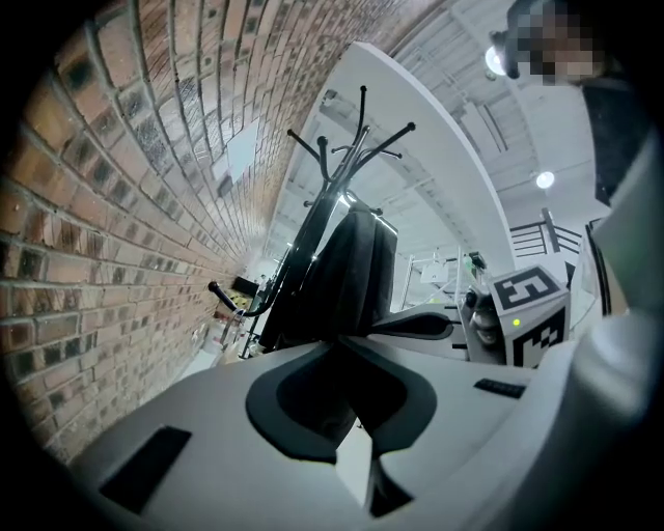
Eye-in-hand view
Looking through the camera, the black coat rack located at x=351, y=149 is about thirty-nine centimetres away.
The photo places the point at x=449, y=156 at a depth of one hundred nine centimetres.
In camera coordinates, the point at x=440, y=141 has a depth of one hundred centimetres.
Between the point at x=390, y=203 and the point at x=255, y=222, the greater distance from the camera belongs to the point at x=390, y=203.
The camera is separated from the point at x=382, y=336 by fifteen centimetres.
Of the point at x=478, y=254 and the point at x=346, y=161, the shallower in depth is the point at x=346, y=161.
